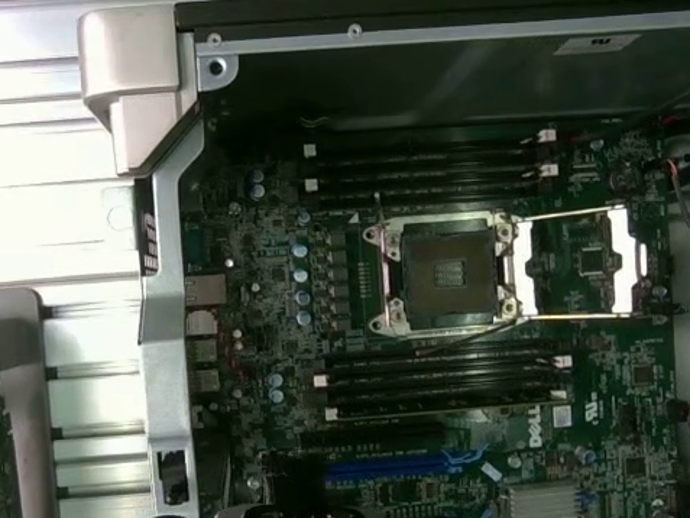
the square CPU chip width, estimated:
5.7 centimetres
